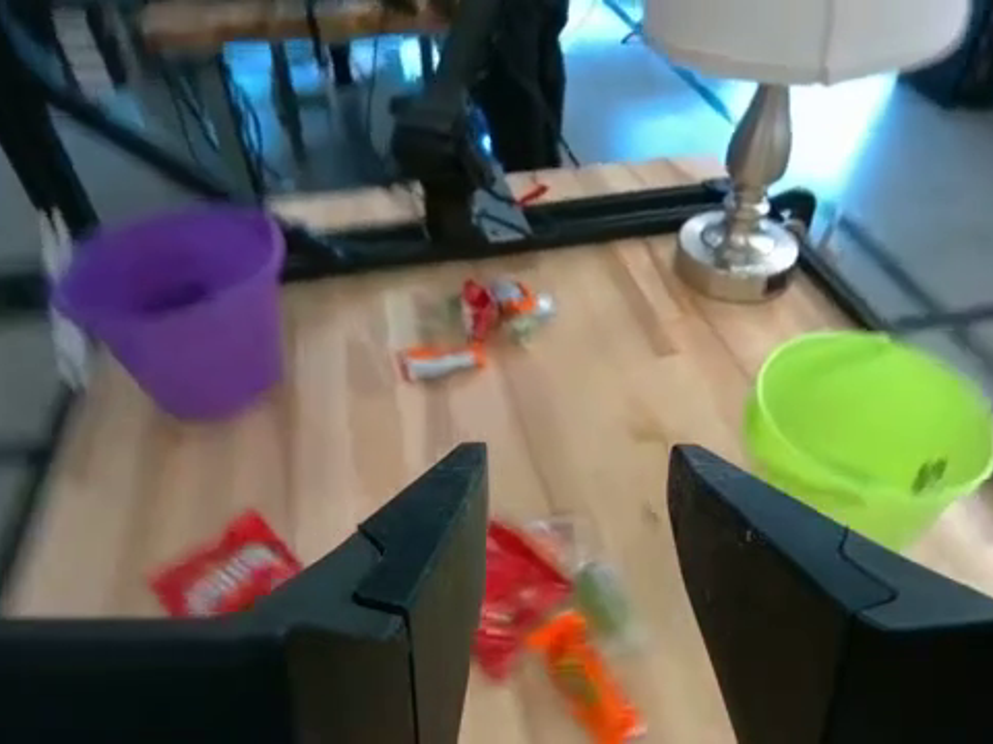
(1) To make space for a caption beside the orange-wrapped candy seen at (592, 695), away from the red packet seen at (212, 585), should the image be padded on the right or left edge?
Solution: right
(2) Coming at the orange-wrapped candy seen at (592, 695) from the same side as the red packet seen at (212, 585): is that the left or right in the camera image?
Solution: left
